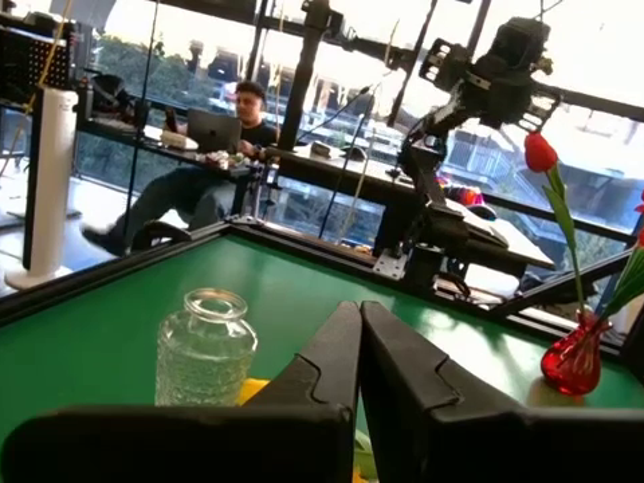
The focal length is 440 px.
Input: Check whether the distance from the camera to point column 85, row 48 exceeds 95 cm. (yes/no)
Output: Yes
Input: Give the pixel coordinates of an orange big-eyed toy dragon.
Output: The camera can't see the orange big-eyed toy dragon from here.
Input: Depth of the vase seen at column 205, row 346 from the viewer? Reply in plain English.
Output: As far as I can tell, the vase seen at column 205, row 346 is 32 cm from the camera.
